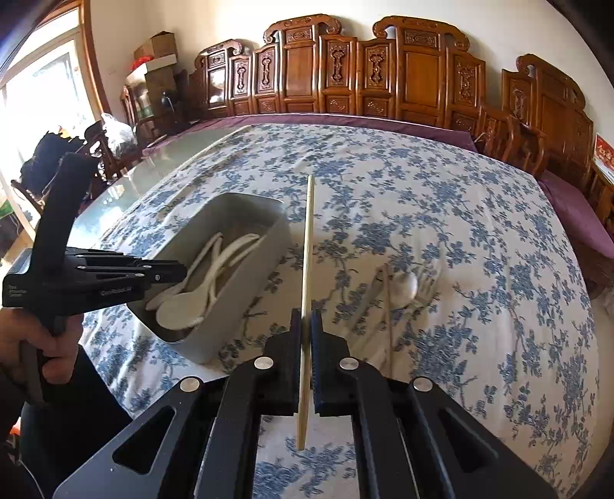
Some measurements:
**Question:** How far is the table at (461, 215) from where the picture was taken in m? Round it. Leave out the unit.
**Answer:** 0.32

**Question:** Report the depth value at the point at (365, 91). Use m. Round it. Leave out the unit.
**Answer:** 1.01

**Question:** Depth of the point at (427, 273) from the viewer in m? Round it. Leave out the unit.
**Answer:** 0.25

**Question:** The metal spoon at (407, 286) and the bin at (225, 307): which of them is farther from the lens?
**Answer:** metal spoon

**Question:** How much further from the camera does the point at (136, 358) appear to be than the point at (459, 409) in m? Round it. Leave out the unit.
**Answer:** 0.16

**Question:** Tell me the distance between the camera and the point at (256, 145). Use m. Round it. Leave out the unit.
**Answer:** 0.59

**Question:** The bin at (225, 307) from the table at (461, 215), distance in m? Round it. Leave out the unit.
**Answer:** 0.36

**Question:** Given 0.17 m, is the point at (356, 192) nearer the camera than that? Write 1 for yes and 0 for no.
**Answer:** 0

